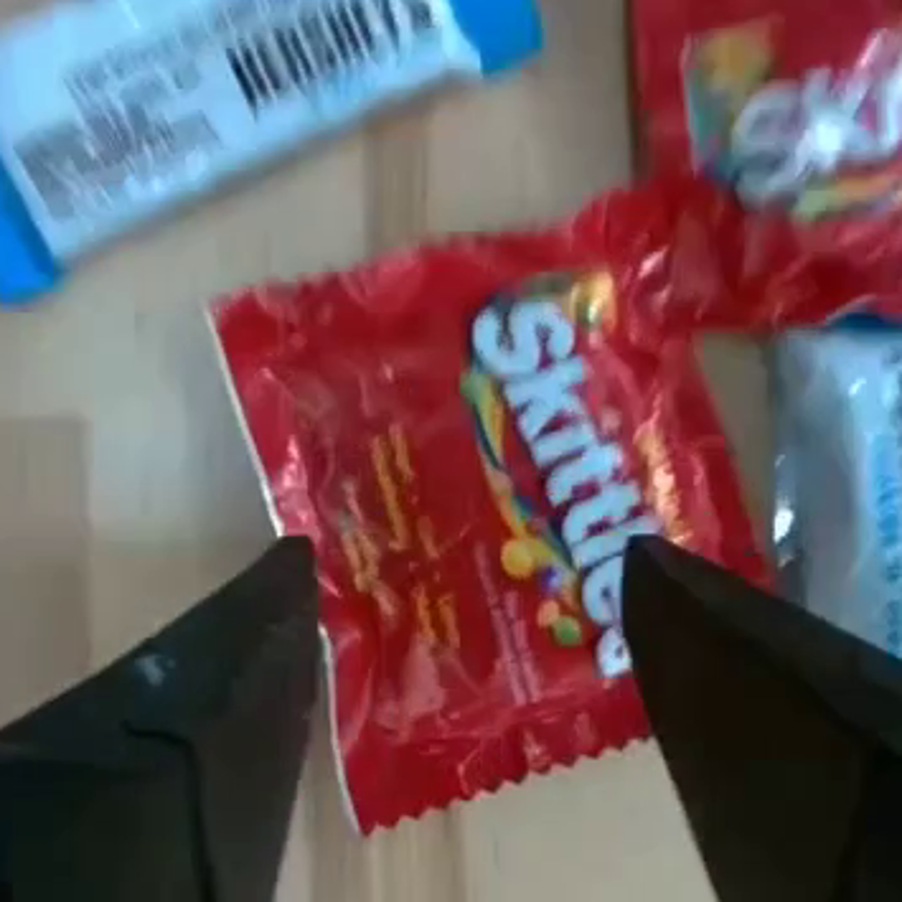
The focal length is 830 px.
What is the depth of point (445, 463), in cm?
12.1
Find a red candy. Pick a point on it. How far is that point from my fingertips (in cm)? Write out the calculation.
Where the fingertips would meet: at (496, 584), depth ~ 10.9 cm
Red candy: at (478, 407), depth ~ 12.1 cm
Ahead = object depth - fingertip depth = 12.1 - 10.9 = 1.2 cm
Right of the fingertips ~ -0.1 cm
Down from the fingertips ~ -2.4 cm
Straight-line distance = sqrt(ahead**2 + right**2 + down**2) = sqrt(1.2**2 + (-0.1)**2 + (-2.4)**2) = 2.7 cm
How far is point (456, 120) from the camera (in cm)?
13.2
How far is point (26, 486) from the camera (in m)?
0.125
